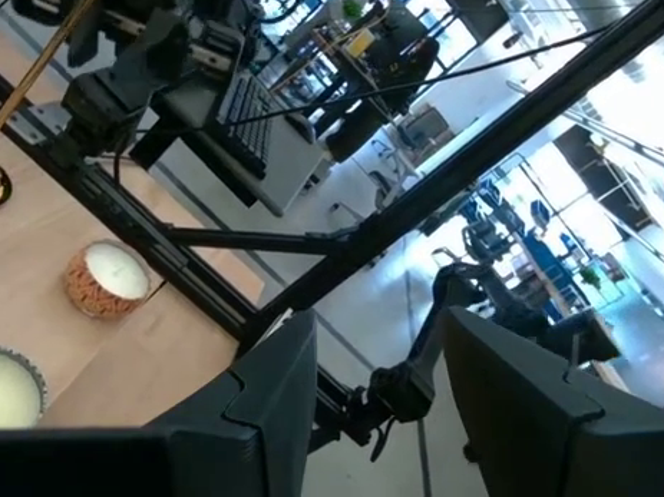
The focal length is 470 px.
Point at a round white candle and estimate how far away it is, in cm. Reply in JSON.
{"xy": [118, 272], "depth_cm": 37.0}
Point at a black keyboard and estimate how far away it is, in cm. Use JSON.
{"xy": [241, 139], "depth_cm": 93.7}
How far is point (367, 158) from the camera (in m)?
4.51
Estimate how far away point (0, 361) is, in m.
0.26
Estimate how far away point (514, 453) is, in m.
0.07
